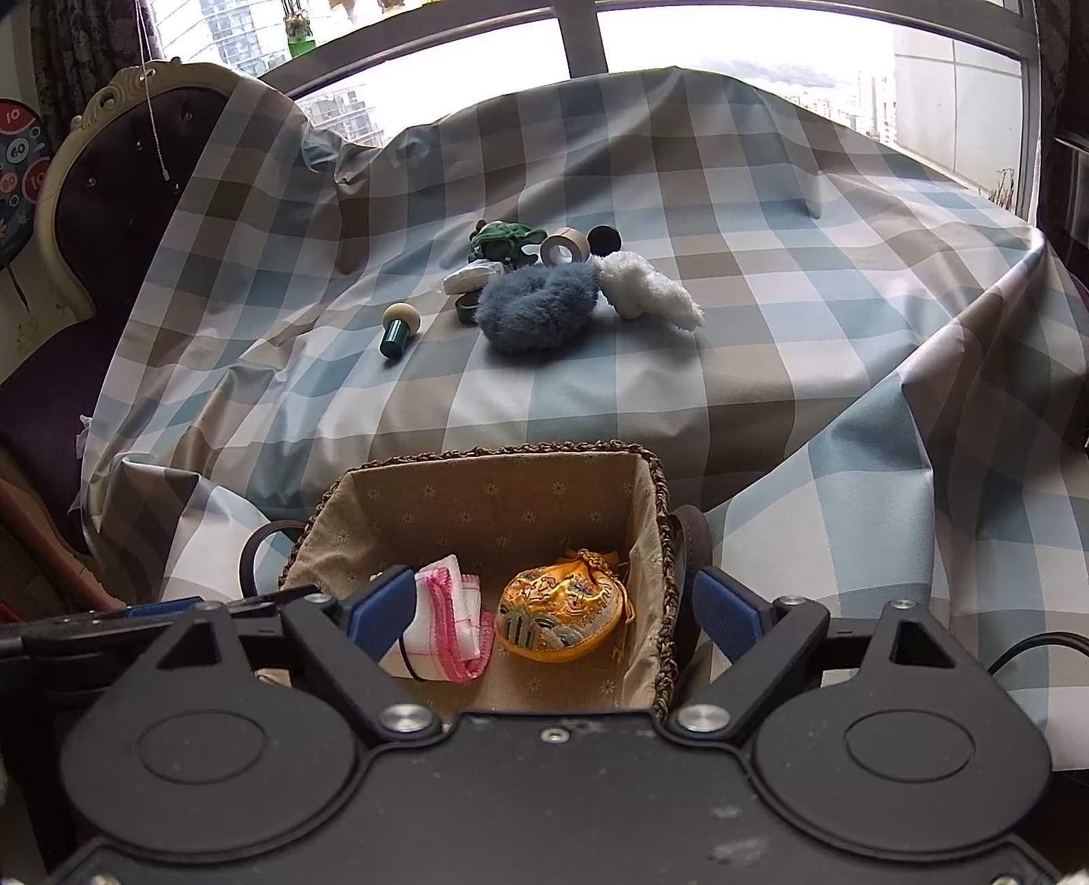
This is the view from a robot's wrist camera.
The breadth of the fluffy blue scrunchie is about 0.099 m.
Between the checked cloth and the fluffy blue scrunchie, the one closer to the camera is the checked cloth.
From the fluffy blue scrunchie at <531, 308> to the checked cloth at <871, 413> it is 0.261 m.
